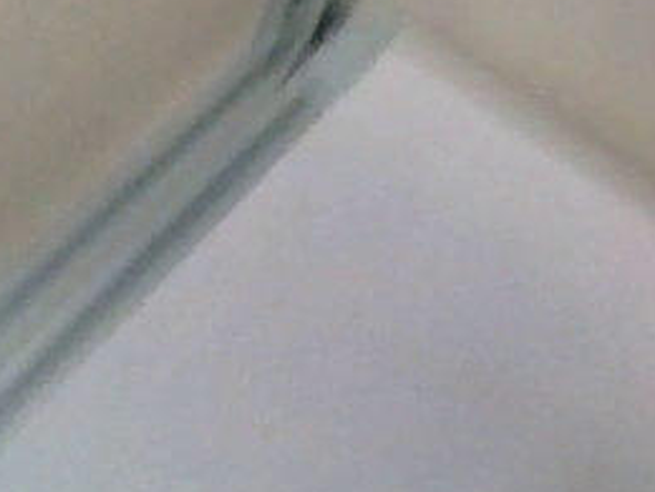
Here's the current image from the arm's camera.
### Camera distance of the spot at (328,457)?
The camera is 40.1 centimetres from the spot at (328,457).

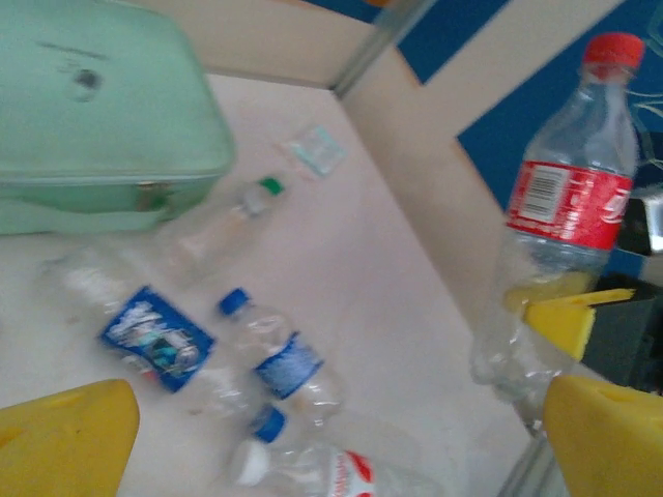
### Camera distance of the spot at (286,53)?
The camera is 68.1 centimetres from the spot at (286,53).

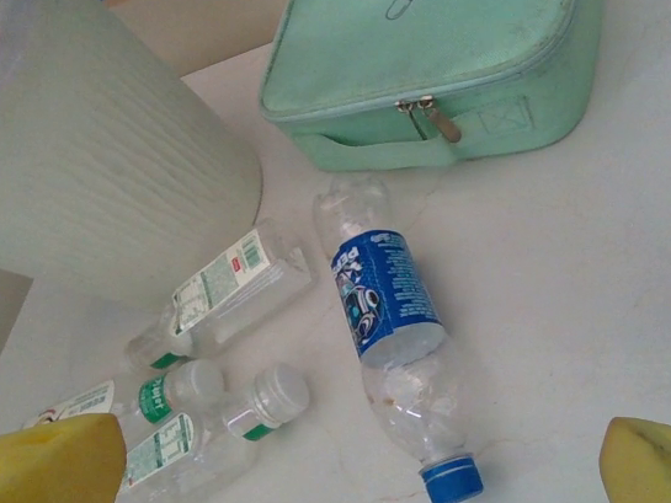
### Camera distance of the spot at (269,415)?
The camera is 33.6 centimetres from the spot at (269,415).

